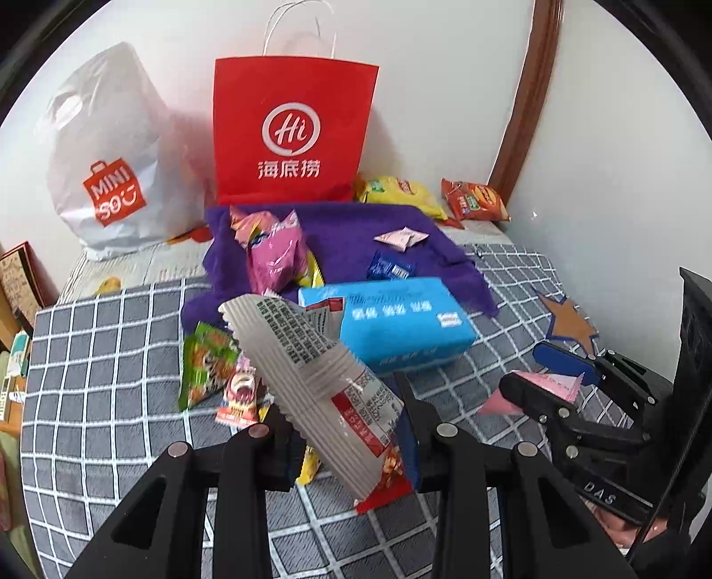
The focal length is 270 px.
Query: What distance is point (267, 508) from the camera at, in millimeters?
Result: 157
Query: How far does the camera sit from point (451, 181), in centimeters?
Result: 61.9
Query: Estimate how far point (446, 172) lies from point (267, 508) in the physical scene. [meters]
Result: 0.725
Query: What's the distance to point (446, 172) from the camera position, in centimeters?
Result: 59.7
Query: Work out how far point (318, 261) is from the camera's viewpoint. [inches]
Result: 14.2
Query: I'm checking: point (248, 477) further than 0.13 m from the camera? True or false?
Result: false
